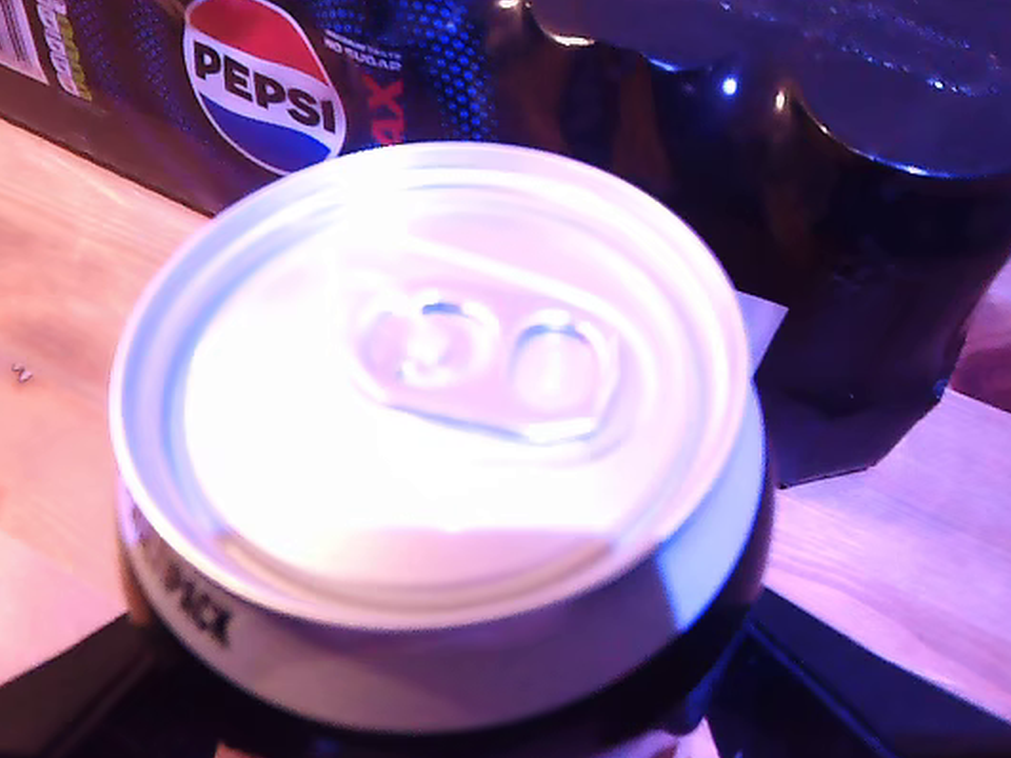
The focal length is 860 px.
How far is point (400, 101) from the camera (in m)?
0.234
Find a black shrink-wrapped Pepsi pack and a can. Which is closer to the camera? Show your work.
Black shrink-wrapped Pepsi pack: at (829, 96), depth ≈ 18.5 cm
Can: at (444, 499), depth ≈ 7.6 cm
Compare the depths: 7.6 < 18.5
Answer: can
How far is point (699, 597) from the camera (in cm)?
7.6
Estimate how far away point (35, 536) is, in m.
0.262
